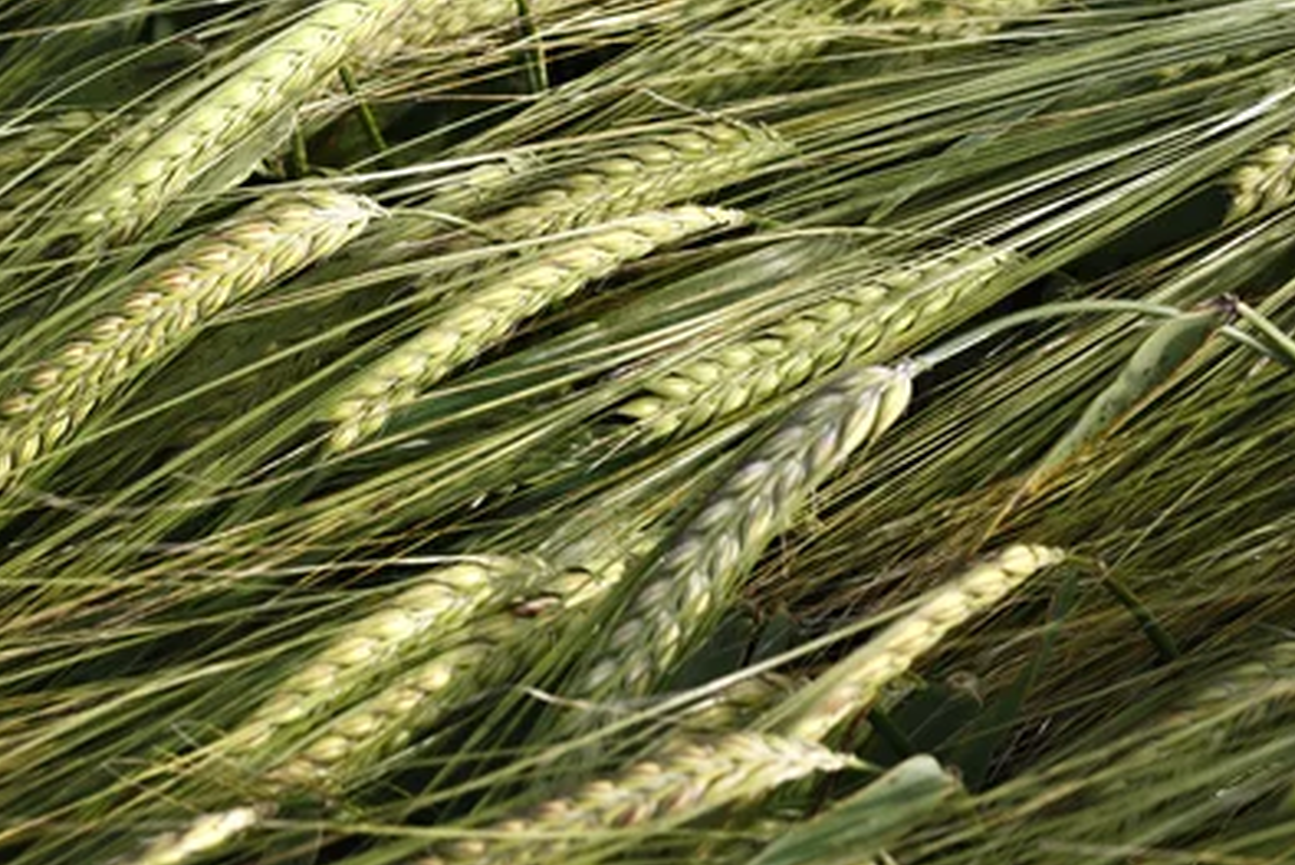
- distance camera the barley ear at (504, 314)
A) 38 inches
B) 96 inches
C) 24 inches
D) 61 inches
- C
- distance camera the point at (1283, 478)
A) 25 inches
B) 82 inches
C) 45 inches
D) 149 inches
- A
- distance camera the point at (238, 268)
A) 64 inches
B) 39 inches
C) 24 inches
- C
